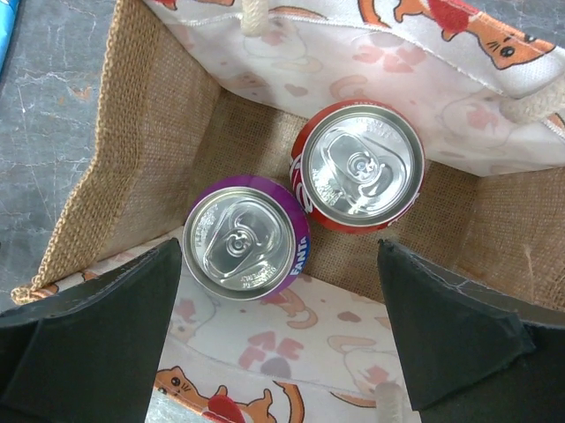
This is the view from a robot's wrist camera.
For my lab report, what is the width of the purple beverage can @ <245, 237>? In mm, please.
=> roughly 63 mm
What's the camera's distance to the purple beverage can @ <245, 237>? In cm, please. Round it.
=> roughly 16 cm
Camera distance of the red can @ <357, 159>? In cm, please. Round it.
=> roughly 15 cm
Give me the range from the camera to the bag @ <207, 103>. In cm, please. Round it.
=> roughly 22 cm
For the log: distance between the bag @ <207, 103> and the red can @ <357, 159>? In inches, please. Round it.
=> roughly 5 in
